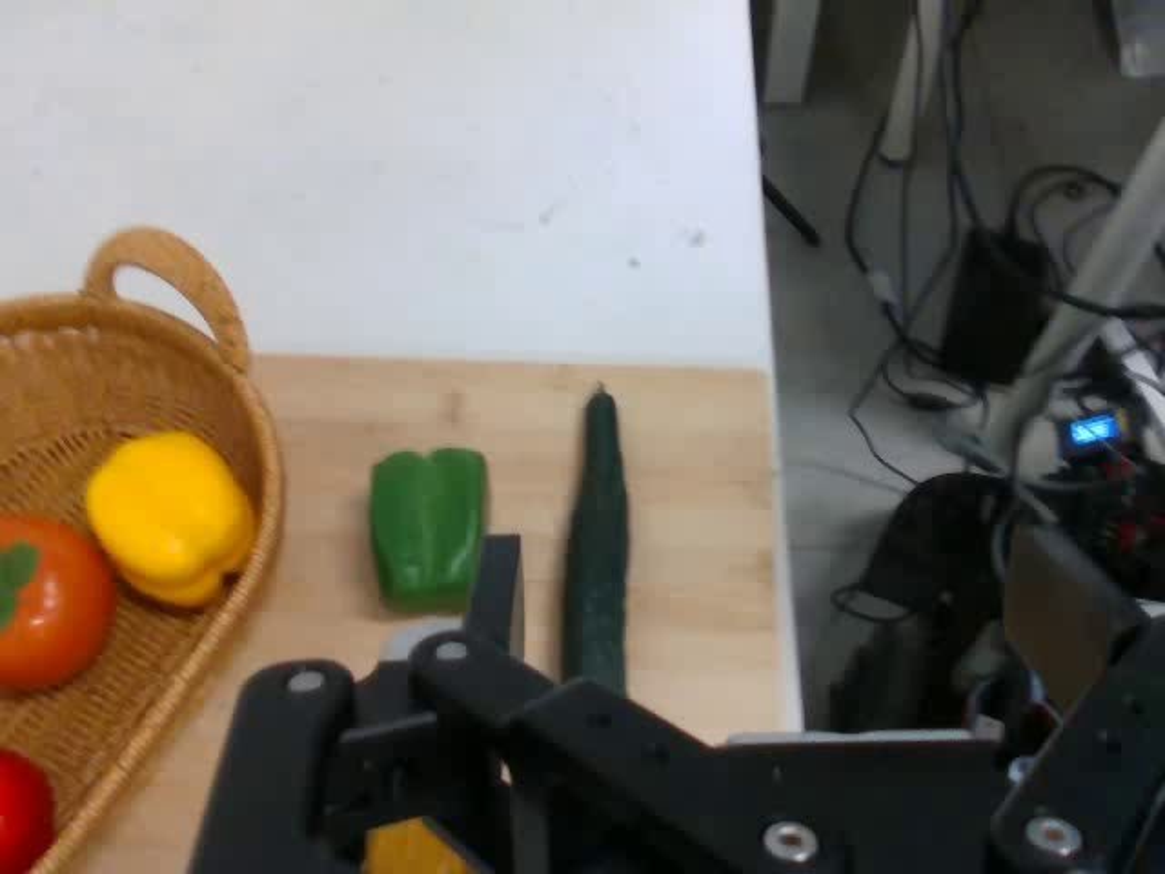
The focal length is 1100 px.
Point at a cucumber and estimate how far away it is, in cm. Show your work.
Position in the image: (596, 548)
Opposite edges: (567, 541), (629, 541)
Size in the image = 629 - 567 = 62 px
Actual size ≈ 3.3 cm
Distance from the camera = focal length * actual size / size in the image = 1100 * 3.3 / 62 = 58.5 cm
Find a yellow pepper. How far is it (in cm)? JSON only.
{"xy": [170, 516], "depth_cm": 54.2}
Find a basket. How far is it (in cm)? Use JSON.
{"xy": [55, 437], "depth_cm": 63.0}
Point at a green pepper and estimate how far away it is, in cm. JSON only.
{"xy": [428, 525], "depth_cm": 55.4}
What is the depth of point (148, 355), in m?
0.62
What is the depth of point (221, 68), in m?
0.81
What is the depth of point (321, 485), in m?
0.63
